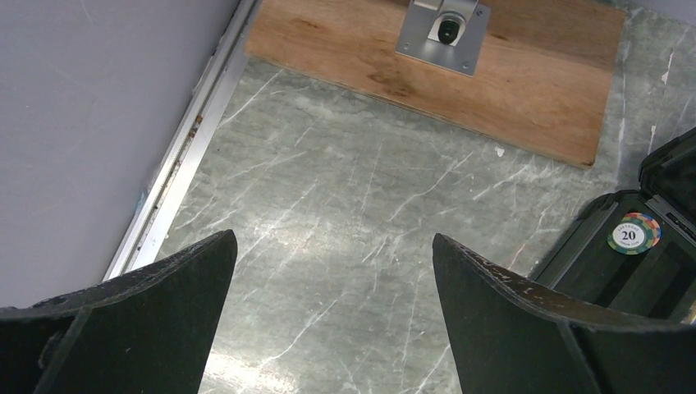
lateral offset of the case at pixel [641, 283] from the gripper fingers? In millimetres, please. 310 mm to the right
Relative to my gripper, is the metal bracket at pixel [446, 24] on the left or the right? right
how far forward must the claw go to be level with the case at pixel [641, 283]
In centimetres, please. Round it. 8 cm
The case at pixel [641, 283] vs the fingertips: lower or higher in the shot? lower
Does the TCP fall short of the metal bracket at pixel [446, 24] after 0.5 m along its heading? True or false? false
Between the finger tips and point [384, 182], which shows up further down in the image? the finger tips
